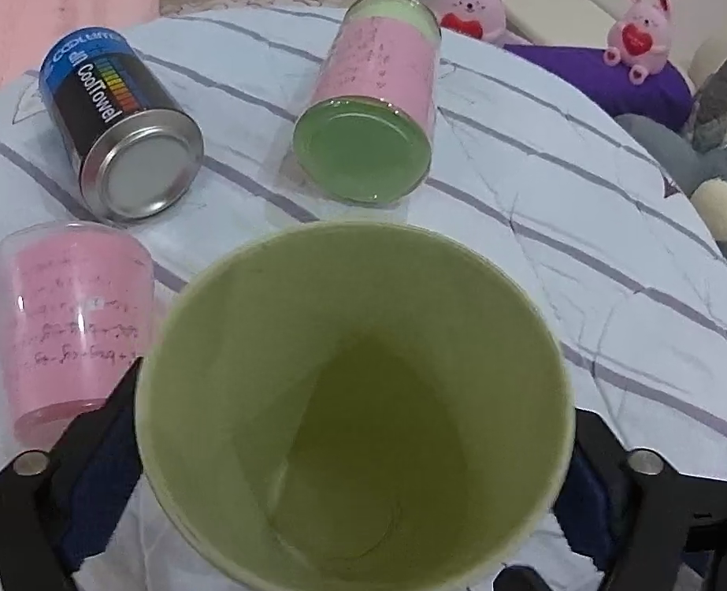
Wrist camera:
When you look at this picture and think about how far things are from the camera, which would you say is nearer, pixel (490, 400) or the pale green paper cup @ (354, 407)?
pixel (490, 400)

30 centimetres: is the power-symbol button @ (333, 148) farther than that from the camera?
not in frame

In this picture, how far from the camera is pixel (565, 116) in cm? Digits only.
31

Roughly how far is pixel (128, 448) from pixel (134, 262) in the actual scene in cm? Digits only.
9

